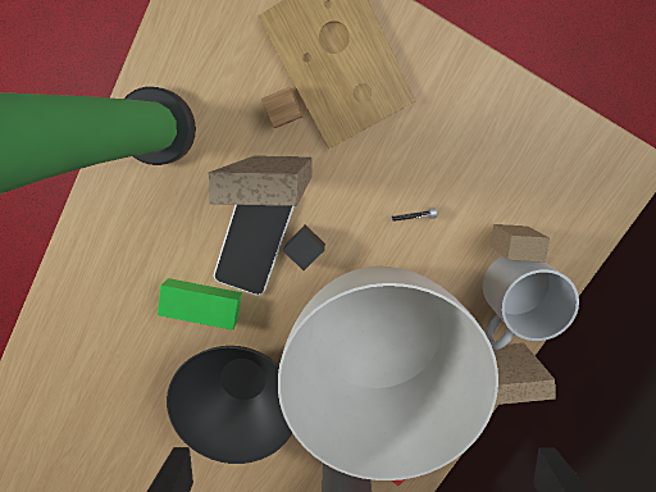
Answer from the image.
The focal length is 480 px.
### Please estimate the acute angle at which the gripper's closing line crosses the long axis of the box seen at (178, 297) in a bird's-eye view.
11°

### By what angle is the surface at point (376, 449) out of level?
84°

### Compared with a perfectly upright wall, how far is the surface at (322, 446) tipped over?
2°

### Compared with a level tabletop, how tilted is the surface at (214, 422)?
51°

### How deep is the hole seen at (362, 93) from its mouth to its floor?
4 millimeters

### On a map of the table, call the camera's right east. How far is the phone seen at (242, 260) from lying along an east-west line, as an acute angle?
70°

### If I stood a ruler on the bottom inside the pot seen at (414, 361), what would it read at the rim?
140 millimeters

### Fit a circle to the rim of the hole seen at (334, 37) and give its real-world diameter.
35 millimeters

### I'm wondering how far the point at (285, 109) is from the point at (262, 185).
186 millimeters

